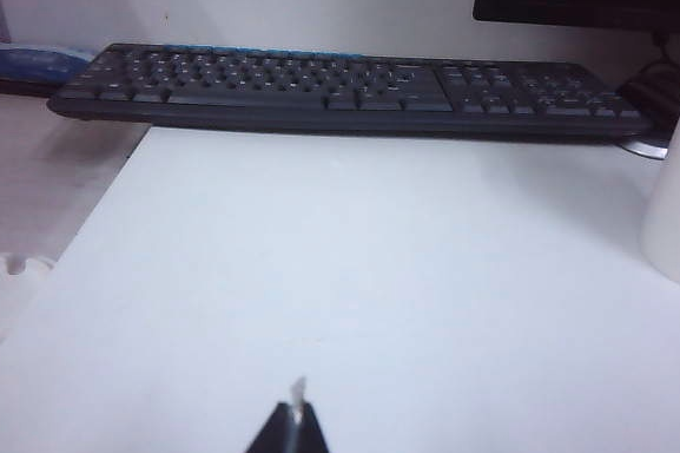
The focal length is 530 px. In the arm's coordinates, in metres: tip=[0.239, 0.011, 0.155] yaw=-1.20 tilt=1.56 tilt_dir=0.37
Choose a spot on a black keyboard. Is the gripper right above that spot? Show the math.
Black keyboard: at (340, 87)
Going straight down, the gripper lands: below the picture
Gap right in the picture ~ 0.002 m
Gap up in the picture ~ 0.342 m
Picture right, in the arm's axes = (cos(yaw), sin(yaw)) = (cos(-1.20), sin(-1.20)) = (0.362, -0.932)
Picture up, in the arm's axes = (-sin(yaw), cos(yaw)) = (0.932, 0.362)
Move = gap right * picture right + gap up * picture up = 0.002 * (0.362, -0.932) + 0.342 * (0.932, 0.362) = (0.319, 0.122) m
Target = tip + move = (0.239, 0.011) + (0.319, 0.122) = (0.558, 0.133) m
Distance to move = sqrt(0.319**2 + 0.122**2) = 0.342 m
Lined up (within 0.02 m)? 0.342 >= 0.02, so no
